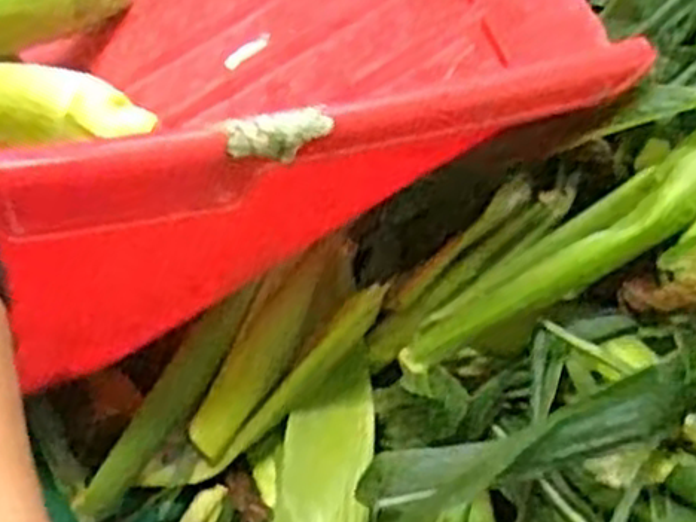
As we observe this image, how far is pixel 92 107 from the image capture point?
0.604m

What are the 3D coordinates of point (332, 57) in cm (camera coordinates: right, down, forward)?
(-1.0, -12.5, 63.8)

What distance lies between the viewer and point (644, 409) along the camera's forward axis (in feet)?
1.334

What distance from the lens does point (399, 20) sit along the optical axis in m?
0.618

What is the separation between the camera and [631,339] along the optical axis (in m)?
0.463

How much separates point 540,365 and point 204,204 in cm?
17.0

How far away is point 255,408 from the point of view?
1.757 ft

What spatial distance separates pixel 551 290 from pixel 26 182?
231 mm

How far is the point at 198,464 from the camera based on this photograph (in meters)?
0.546

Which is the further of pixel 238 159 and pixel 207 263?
pixel 207 263

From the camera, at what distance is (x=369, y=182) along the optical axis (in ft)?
1.588

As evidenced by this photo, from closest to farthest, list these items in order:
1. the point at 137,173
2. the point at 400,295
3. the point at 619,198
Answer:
1. the point at 137,173
2. the point at 619,198
3. the point at 400,295

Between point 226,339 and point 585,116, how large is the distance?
21.7 centimetres

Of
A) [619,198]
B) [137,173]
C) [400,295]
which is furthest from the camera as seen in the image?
[400,295]

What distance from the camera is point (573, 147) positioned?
0.484 meters

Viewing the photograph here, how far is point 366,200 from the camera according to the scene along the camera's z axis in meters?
0.502

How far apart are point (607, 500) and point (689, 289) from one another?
9.3 cm

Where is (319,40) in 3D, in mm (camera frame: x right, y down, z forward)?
(-18, -138, 653)

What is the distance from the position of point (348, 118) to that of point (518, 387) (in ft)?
0.500

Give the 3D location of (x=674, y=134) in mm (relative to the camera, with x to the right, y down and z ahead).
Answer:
(152, -59, 483)

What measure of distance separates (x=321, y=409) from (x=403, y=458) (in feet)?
0.290

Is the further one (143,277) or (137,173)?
(143,277)

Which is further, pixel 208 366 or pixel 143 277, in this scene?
pixel 208 366
